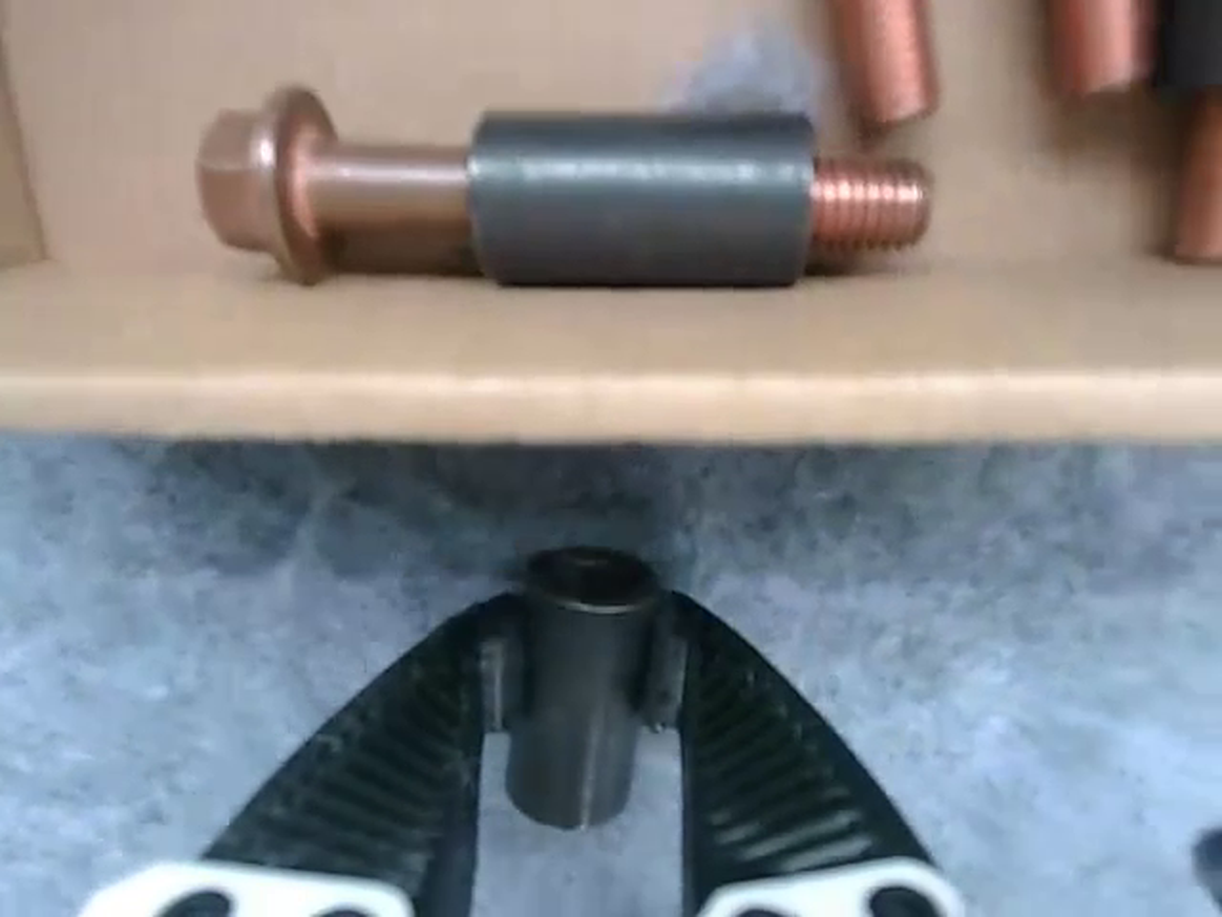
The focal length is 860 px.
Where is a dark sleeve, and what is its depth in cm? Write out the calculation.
Location: (573, 736)
Opposite edges: (566, 828), (594, 549)
Apparent span = √((594 - 566)² + (828 - 549)²) = 280 px
True span ≈ 3.7 cm
Distance from the camera = focal length · true span / apparent span = 860 · 3.7 / 280 = 11.4 cm
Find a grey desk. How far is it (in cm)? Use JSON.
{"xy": [1070, 614], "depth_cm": 11.6}
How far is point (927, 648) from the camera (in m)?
0.119
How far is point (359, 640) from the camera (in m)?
0.124
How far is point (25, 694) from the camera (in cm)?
13.2
